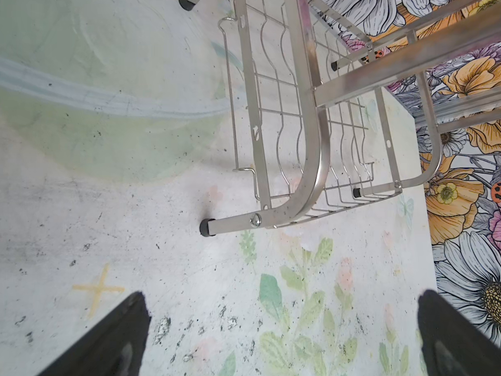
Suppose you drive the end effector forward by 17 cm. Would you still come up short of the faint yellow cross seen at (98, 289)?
No.
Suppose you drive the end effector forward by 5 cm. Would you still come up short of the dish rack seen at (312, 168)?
Yes.
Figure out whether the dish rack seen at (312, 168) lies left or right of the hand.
Going by the photo, right.
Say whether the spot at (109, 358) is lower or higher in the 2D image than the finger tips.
In the 2D image, the spot at (109, 358) appears lower than the finger tips.
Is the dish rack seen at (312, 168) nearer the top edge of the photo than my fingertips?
Yes.
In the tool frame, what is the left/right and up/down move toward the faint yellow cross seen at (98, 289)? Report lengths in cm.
Move the gripper 13.3 cm left and 8.2 cm down.
